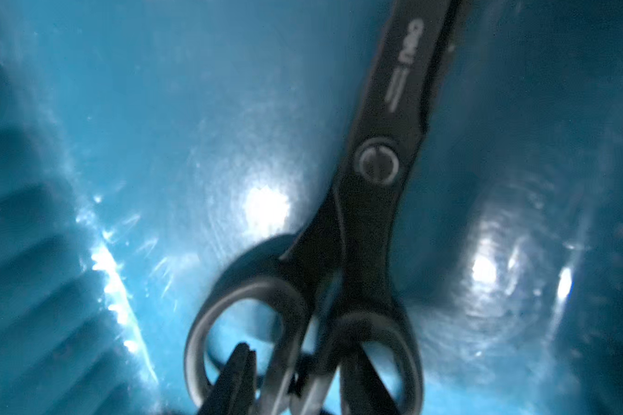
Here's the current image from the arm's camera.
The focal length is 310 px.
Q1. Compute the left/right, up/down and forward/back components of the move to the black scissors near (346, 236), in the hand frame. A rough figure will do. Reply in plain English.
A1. The arm brings its fingertips to the black scissors near (346, 236) by translating the gripper 16 millimetres right, 43 millimetres up and 1 millimetre forward.

